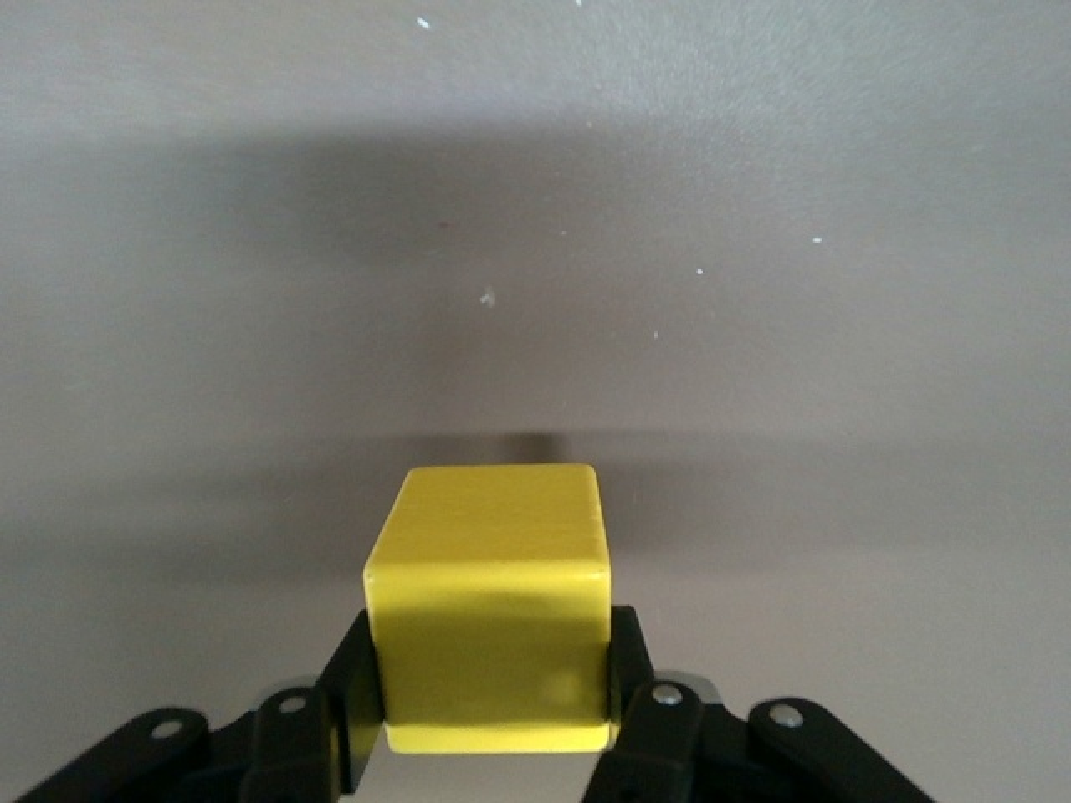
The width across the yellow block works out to 5.0 cm.
